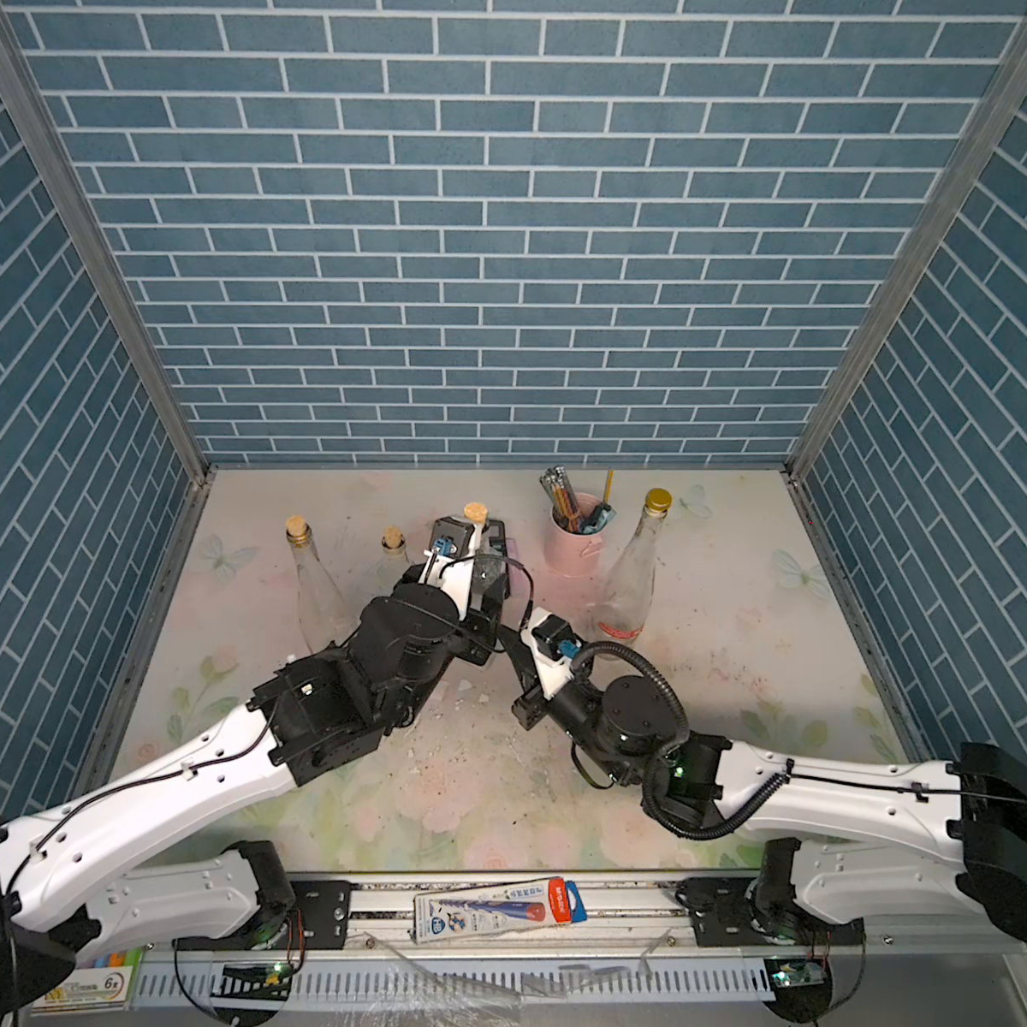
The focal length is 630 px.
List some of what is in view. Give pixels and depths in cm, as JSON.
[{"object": "pens in bucket", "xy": [566, 513], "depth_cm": 101.0}, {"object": "pink metal pen bucket", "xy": [571, 555], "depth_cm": 101.4}]
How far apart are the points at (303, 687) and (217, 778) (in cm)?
8.4
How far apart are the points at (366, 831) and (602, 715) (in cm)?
42.4
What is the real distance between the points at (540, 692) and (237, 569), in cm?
65.8
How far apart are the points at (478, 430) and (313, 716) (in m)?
0.816
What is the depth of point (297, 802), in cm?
84.0
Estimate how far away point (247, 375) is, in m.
1.112
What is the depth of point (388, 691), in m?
0.501
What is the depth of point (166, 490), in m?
1.168
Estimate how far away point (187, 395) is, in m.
1.137
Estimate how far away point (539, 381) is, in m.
1.114
